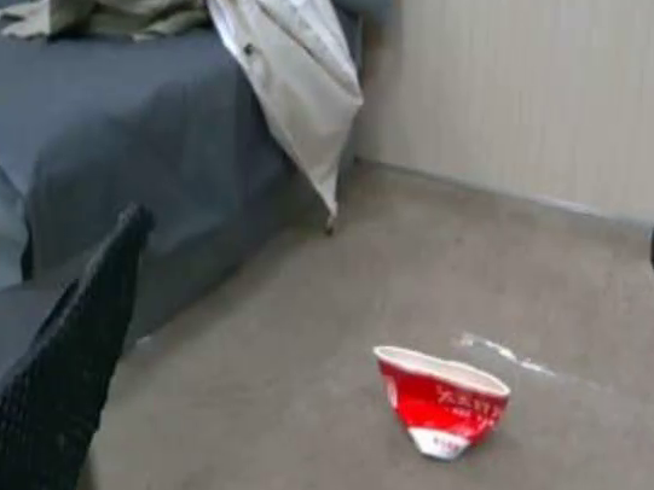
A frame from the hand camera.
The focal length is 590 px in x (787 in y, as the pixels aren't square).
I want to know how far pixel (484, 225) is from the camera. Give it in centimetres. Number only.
111.3
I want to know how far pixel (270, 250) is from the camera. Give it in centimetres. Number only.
107.7
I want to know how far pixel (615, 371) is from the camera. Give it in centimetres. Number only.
77.9
